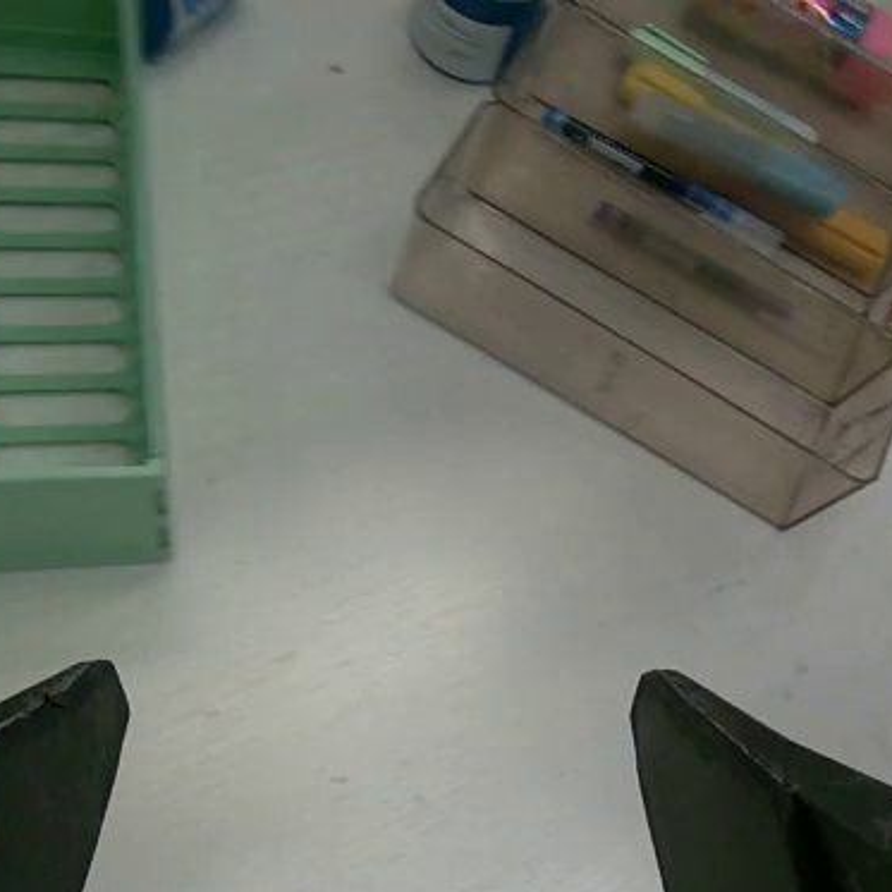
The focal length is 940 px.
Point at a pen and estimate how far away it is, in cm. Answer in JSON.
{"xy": [752, 233], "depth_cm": 50.1}
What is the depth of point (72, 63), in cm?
44.0
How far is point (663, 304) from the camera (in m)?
0.478
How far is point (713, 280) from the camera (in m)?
0.489
